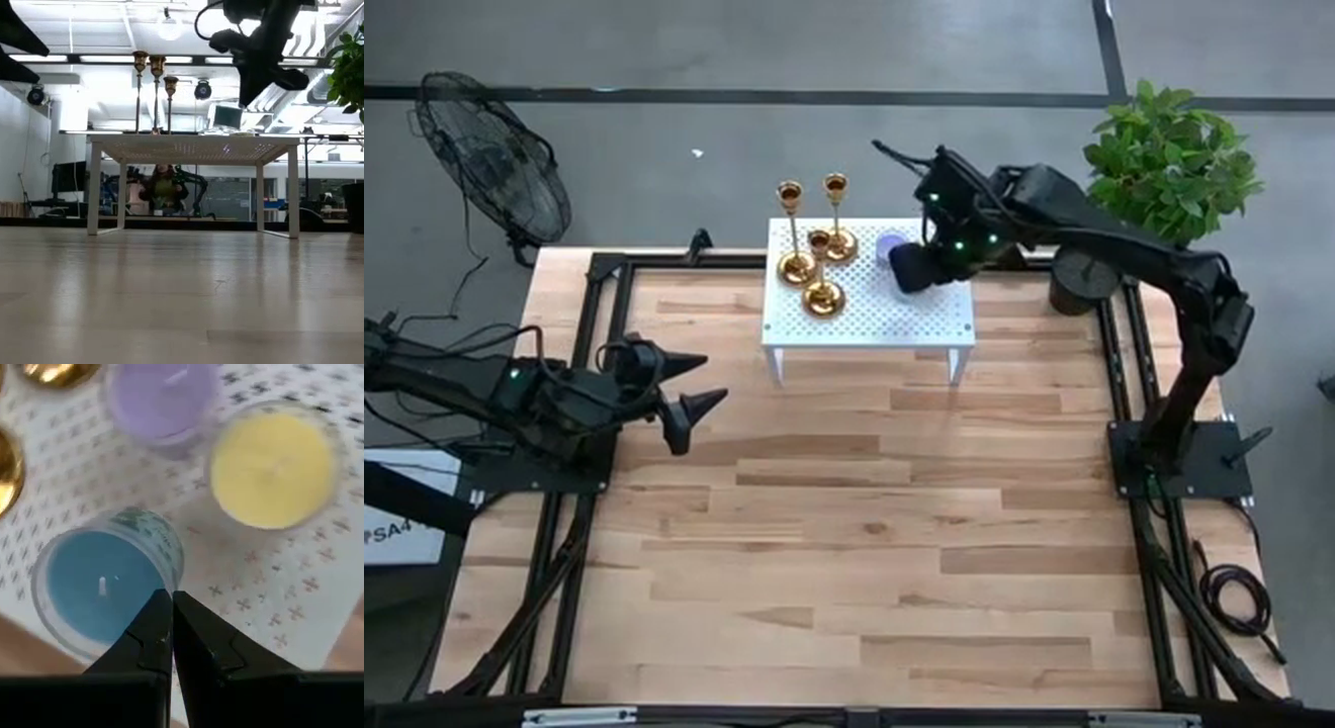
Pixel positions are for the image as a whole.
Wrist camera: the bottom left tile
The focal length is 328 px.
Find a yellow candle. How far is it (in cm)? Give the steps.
Location: (272, 465)
Edge pixels: (209, 469), (336, 469)
Apparent span = 336 − 209 = 127 px
Actual span ≈ 4.8 cm
Distance = focal length × actual span / apparent span = 328 × 4.8 / 127 = 12.4 cm
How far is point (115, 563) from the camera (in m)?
0.11
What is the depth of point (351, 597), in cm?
15.6
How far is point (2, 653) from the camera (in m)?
0.39
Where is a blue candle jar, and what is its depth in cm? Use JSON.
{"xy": [103, 582], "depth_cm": 10.8}
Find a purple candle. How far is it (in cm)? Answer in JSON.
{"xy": [163, 401], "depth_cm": 14.6}
